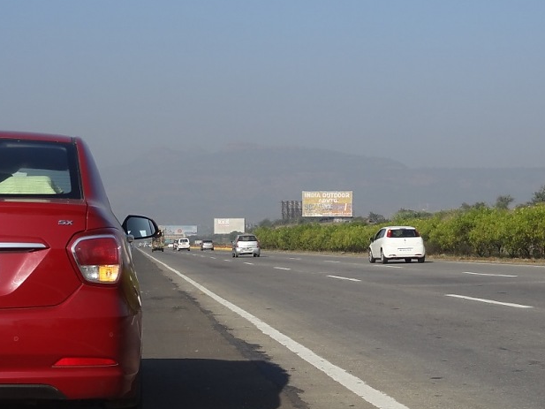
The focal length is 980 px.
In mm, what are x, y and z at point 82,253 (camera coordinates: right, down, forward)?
(-990, 253, 5151)

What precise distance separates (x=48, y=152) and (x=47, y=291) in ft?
4.49

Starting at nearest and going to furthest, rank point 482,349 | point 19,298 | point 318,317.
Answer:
point 19,298, point 482,349, point 318,317

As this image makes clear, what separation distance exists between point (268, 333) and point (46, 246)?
746cm

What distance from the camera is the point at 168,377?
8.60m

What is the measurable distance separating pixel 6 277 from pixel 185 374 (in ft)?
13.2

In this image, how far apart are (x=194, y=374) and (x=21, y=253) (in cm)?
394

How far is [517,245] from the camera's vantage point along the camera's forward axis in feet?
130

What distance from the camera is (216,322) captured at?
45.6 feet

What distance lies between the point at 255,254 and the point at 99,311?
55.4m

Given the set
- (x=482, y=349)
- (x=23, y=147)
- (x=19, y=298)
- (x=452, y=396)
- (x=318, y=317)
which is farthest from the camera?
(x=318, y=317)

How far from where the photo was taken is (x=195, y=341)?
11.5 m

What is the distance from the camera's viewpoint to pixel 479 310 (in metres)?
14.5

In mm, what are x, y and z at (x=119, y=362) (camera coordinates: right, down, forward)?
(-795, 822, 5146)

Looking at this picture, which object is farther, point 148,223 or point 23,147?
point 148,223

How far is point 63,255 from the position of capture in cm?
511

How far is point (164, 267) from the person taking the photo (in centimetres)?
4164

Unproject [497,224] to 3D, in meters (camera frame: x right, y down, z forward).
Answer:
(9.53, 0.86, 41.56)

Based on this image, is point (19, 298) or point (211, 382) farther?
point (211, 382)

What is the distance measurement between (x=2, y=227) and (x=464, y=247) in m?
43.8

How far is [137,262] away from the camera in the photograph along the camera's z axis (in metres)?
53.3

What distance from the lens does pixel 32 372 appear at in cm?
498

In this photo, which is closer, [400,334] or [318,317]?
[400,334]
